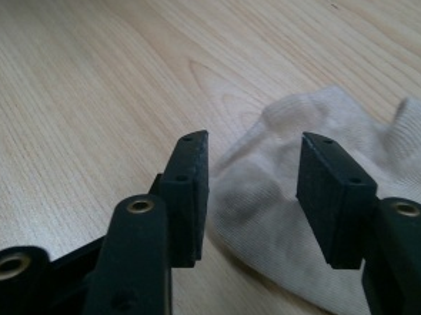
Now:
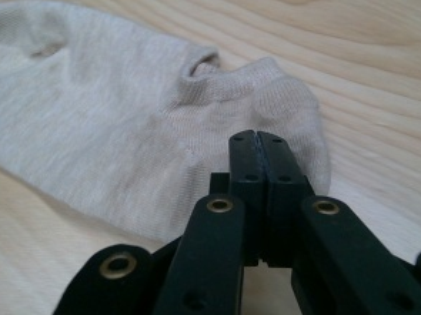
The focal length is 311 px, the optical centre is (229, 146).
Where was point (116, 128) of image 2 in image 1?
hidden
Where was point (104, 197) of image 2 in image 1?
hidden
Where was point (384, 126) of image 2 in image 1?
out of view
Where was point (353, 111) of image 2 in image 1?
out of view
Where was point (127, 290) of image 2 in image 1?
on the gripper
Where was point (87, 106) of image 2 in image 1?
hidden
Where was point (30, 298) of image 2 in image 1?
out of view
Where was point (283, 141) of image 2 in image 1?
on the gripper
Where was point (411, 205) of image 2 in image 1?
out of view
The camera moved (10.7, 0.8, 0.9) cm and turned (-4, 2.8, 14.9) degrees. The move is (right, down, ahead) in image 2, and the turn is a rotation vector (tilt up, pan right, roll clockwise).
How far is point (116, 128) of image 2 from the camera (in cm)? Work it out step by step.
In image 1: hidden, so can't triangulate
Estimated depth ≈ 10.5 cm
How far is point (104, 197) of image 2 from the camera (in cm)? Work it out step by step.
In image 1: hidden, so can't triangulate
Estimated depth ≈ 9.4 cm
